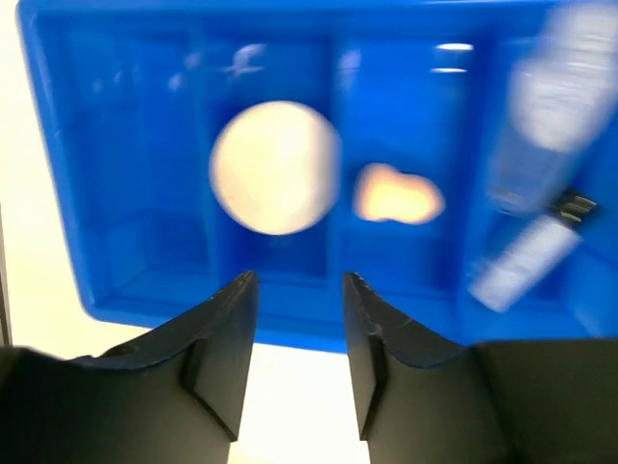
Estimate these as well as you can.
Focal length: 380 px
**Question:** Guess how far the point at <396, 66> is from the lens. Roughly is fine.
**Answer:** 25cm

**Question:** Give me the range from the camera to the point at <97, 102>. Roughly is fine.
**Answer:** 25cm

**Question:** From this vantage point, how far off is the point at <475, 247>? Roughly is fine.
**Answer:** 24cm

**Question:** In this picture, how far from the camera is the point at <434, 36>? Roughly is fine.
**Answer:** 23cm

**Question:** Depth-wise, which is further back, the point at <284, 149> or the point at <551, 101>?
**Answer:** the point at <284, 149>

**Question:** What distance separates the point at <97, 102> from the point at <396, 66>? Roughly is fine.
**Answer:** 20cm

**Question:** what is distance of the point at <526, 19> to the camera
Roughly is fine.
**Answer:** 17cm

